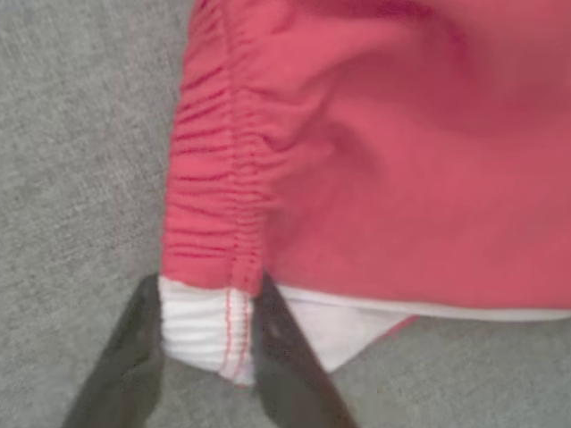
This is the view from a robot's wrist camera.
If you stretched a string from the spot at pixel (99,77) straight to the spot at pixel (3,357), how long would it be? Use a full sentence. Measured in 3D, the distance from the spot at pixel (99,77) to the spot at pixel (3,357) is 6.6cm.
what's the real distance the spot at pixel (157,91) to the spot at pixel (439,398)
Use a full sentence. The distance of the spot at pixel (157,91) from the spot at pixel (439,398) is about 11.7cm.
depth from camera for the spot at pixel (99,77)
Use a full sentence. The spot at pixel (99,77) appears at a camera distance of 9.6cm.
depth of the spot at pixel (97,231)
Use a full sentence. The distance from the camera to the spot at pixel (97,231) is 9.3cm.
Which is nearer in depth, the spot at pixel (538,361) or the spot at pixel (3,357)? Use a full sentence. The spot at pixel (538,361) and the spot at pixel (3,357) differ in depth, and the closer of them is the spot at pixel (3,357).
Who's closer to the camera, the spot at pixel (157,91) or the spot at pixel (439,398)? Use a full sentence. Of the spot at pixel (157,91) and the spot at pixel (439,398), the one in front from the camera's view is the spot at pixel (157,91).
